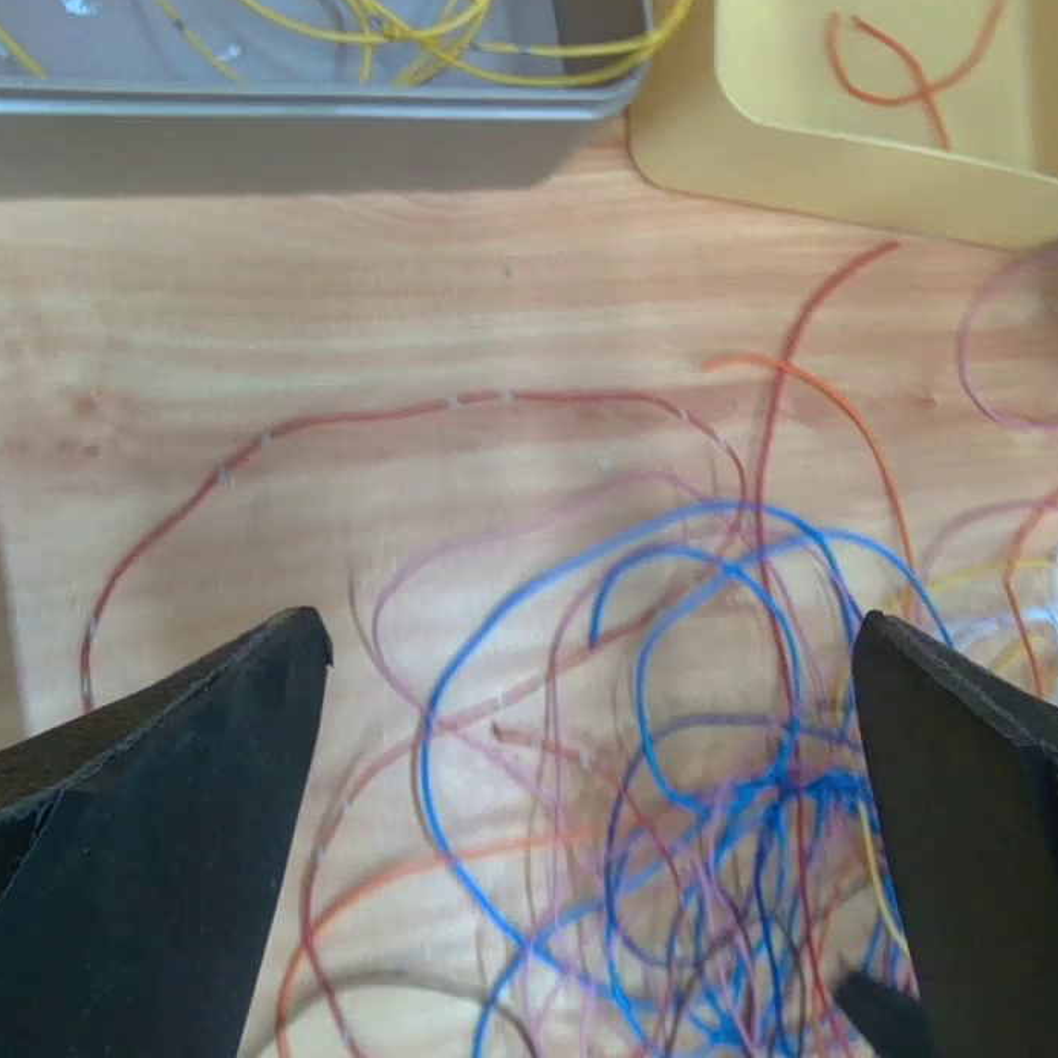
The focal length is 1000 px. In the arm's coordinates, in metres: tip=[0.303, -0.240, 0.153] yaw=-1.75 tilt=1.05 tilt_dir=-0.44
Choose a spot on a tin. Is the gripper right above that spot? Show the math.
Tin: at (220, 146)
Going straight down, the gripper lands at: (383, 635)
Error right in the image ≈ -0.052 m
Error up in the image ≈ 0.119 m
Image right, in the arm's axes = (cos(yaw), sin(yaw)) = (cos(-1.75), sin(-1.75)) = (-0.178, -0.984)
Image up, in the arm's axes = (-sin(yaw), cos(yaw)) = (0.984, -0.178)
Move = error right × image right + error up × image up = -0.052 × (-0.178, -0.984) + 0.119 × (0.984, -0.178) = (0.126, 0.030) m
Target = tip + move = (0.303, -0.240) + (0.126, 0.030) = (0.429, -0.210) m
Length of the move = √(0.126² + 0.030²) = 0.130 m
Lined up (within 0.02 m)? 0.130 ≥ 0.02, so no
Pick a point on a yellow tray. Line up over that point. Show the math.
Yellow tray: at (797, 175)
Going straight down, the gripper lands at: (383, 635)
Error right in the image ≈ 0.115 m
Error up in the image ≈ 0.144 m
Image right, in the arm's axes = (cos(yaw), sin(yaw)) = (cos(-1.75), sin(-1.75)) = (-0.178, -0.984)
Image up, in the arm's axes = (-sin(yaw), cos(yaw)) = (0.984, -0.178)
Move = error right × image right + error up × image up = 0.115 × (-0.178, -0.984) + 0.144 × (0.984, -0.178) = (0.121, -0.139) m
Target = tip + move = (0.303, -0.240) + (0.121, -0.139) = (0.424, -0.379) m
Length of the move = √(0.121² + (-0.139)²) = 0.184 m
Lined up before moving (within 0.02 m)? 0.184 ≥ 0.02, so no
